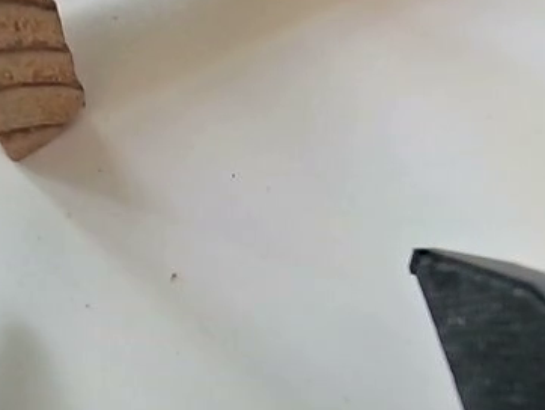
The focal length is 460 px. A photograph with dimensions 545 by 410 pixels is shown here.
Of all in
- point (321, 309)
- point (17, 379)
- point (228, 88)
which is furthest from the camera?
point (228, 88)

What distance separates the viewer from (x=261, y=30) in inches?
5.95

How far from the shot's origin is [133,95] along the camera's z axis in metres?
0.128

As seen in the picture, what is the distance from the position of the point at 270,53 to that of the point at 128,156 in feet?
0.190

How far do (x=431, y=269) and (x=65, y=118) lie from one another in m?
0.094

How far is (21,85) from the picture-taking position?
0.099 m

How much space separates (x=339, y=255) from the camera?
11.2cm

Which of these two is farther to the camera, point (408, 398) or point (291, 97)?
point (291, 97)

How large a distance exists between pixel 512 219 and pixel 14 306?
0.399 ft

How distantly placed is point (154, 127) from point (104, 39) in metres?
0.037

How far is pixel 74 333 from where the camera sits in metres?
0.089

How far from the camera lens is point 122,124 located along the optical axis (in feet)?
0.401

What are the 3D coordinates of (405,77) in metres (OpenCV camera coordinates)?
(0.040, -0.039, 0.150)

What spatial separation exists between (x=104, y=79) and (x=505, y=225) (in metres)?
0.114

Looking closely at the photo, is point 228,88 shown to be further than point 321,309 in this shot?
Yes

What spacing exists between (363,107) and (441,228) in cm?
4.3

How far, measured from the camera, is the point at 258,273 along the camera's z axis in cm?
10.6

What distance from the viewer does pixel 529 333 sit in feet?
0.229

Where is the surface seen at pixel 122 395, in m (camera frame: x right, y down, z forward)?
(-0.029, 0.037, 0.084)

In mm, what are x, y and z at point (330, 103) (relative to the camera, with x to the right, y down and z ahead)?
(16, -30, 140)

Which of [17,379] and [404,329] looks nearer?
[17,379]

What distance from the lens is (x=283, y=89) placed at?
0.459 feet

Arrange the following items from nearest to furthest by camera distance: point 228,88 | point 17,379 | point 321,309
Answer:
1. point 17,379
2. point 321,309
3. point 228,88
